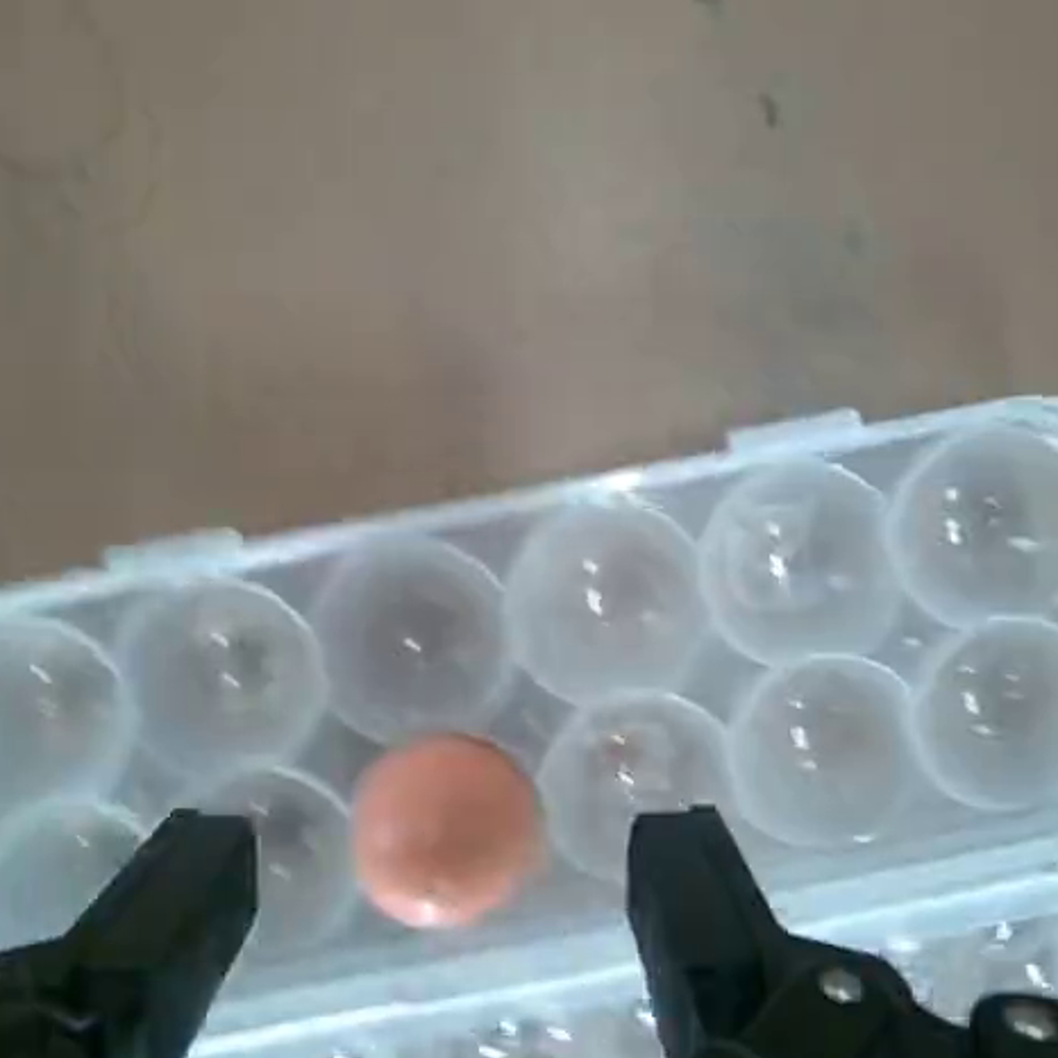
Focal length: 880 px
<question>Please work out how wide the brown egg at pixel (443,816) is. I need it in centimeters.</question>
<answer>4.5</answer>
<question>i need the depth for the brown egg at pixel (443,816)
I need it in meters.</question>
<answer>0.196</answer>
